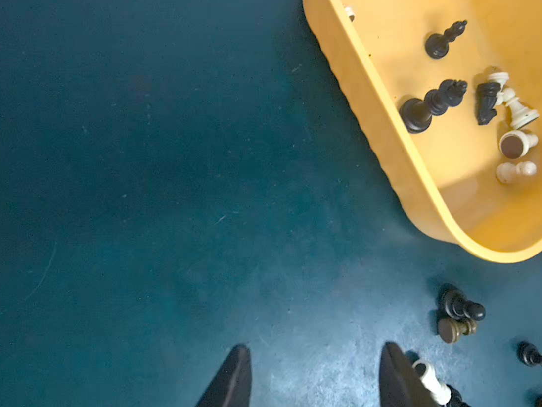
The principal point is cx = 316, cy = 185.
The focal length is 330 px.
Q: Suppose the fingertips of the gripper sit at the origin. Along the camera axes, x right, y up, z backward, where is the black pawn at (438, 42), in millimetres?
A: (98, 153, -167)
